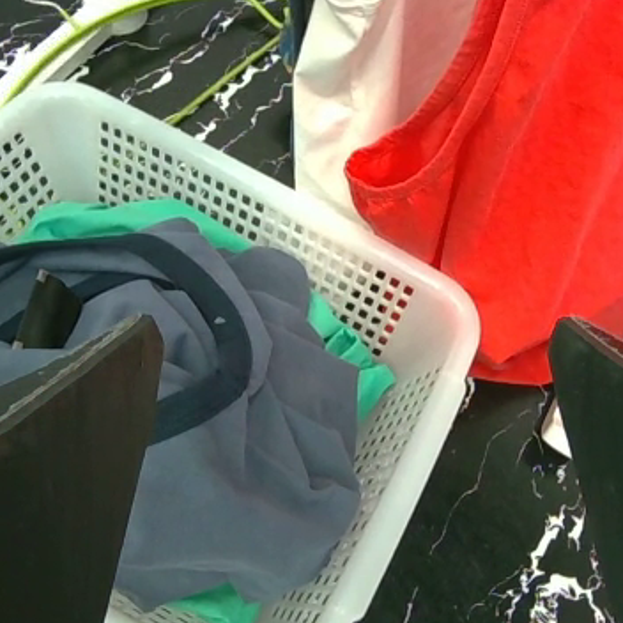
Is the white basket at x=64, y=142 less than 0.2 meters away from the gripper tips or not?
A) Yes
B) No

B) No

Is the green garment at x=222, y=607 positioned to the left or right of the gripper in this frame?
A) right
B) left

B) left

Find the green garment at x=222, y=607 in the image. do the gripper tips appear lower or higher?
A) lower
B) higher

B) higher

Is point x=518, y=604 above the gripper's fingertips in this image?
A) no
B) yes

A) no

